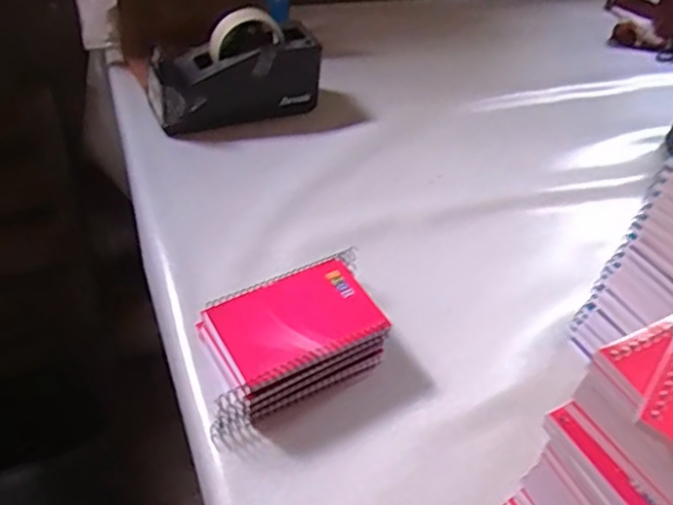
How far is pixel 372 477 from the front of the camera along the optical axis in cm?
46.5

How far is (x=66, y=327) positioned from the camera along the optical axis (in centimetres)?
120.8

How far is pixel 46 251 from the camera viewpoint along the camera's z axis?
1.148 metres

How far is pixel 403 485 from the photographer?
0.463 m

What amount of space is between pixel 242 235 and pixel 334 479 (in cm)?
27.2

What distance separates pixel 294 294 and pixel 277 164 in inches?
8.95

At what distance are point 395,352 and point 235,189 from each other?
261 mm

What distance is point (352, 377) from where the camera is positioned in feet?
1.699

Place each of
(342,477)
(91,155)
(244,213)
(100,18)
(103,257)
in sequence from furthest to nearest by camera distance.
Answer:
(103,257)
(91,155)
(100,18)
(244,213)
(342,477)

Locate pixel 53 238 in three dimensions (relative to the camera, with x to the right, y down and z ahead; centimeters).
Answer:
(-52.6, -2.5, 114.4)

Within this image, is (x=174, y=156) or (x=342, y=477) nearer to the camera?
(x=342, y=477)

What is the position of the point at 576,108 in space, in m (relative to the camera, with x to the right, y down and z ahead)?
(0.341, -0.204, 0.890)

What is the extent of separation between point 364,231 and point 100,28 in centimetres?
42.5

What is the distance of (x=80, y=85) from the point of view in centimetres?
93.5

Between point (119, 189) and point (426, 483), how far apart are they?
87.1cm

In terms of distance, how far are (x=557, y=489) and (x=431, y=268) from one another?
0.337 m

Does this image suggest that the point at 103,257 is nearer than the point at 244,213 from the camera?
No

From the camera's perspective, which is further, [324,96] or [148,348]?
[148,348]

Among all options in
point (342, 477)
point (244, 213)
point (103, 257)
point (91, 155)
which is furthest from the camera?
point (103, 257)

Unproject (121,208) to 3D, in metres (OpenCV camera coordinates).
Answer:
(-0.410, -0.084, 1.177)

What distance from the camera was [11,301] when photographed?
1.140m

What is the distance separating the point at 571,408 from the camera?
30.1 centimetres

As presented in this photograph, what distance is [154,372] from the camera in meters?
1.318
